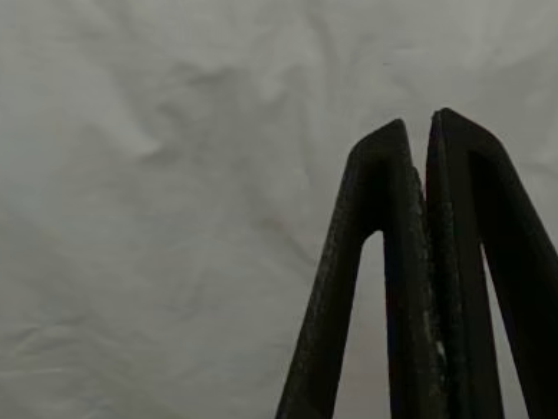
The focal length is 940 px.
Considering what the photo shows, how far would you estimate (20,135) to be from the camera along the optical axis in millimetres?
497

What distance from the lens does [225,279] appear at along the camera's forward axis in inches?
20.40

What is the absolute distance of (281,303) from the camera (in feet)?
1.714

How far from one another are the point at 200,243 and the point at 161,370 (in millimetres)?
82

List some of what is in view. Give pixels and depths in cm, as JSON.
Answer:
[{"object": "bedside", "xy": [136, 349], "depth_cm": 53.1}]

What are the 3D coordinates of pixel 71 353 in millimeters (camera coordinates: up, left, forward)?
(-80, 115, 534)

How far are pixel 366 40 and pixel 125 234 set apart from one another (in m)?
0.164

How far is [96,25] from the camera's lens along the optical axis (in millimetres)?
491

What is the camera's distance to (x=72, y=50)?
1.617ft

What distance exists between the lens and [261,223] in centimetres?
50.6

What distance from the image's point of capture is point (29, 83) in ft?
1.623

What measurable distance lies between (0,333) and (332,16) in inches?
9.93

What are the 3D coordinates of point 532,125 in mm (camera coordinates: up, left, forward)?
(43, -131, 474)

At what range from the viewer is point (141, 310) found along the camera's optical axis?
522 mm

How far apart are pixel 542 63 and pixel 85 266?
0.264m
